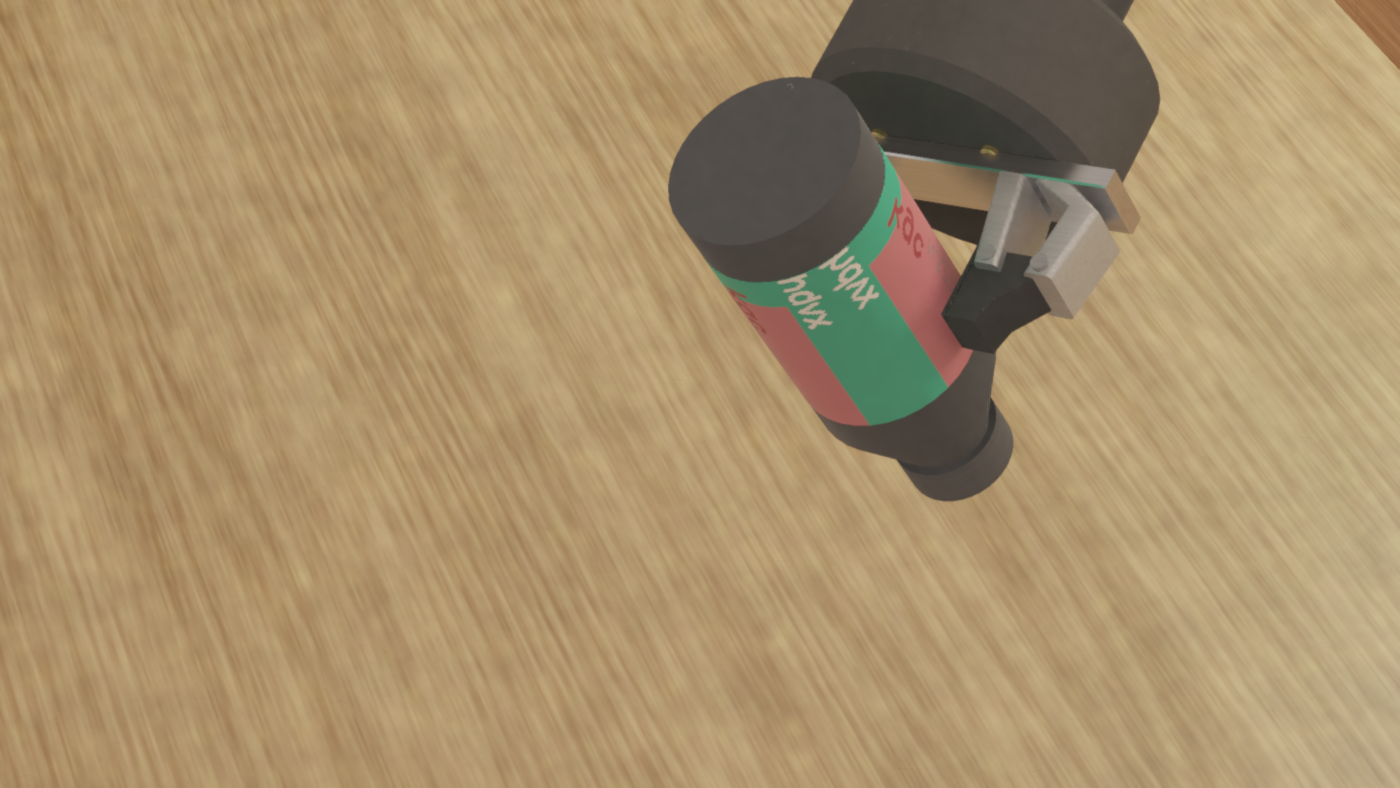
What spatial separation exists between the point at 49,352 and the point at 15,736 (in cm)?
38.9

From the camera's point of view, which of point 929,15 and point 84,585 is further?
point 84,585

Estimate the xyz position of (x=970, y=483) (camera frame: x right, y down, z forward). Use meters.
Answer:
(0.071, 0.023, 0.825)

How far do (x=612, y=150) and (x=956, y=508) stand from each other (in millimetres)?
489

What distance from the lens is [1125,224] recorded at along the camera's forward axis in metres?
0.780

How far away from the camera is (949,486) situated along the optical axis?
0.825 metres

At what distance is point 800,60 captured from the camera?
8.706 ft

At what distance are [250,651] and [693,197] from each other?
140.2cm

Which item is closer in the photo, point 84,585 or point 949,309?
point 949,309

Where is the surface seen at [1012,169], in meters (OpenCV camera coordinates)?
(0.078, -0.056, 0.785)

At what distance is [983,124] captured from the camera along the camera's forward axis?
78.3 centimetres

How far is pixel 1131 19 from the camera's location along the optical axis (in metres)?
2.719

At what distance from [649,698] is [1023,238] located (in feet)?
4.349

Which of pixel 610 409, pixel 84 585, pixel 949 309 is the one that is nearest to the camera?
pixel 949 309

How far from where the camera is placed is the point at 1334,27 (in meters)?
2.720

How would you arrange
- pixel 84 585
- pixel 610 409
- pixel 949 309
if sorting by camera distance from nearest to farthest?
pixel 949 309 < pixel 84 585 < pixel 610 409

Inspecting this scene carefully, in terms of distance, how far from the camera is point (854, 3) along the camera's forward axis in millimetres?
810

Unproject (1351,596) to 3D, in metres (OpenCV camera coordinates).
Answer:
(0.451, 0.140, 2.179)

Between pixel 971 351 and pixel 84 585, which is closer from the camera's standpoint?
pixel 971 351

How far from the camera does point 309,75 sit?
8.569ft

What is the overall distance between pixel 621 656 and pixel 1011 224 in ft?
4.453

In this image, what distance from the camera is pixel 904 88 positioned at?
0.786 m

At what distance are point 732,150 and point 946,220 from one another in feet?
0.339
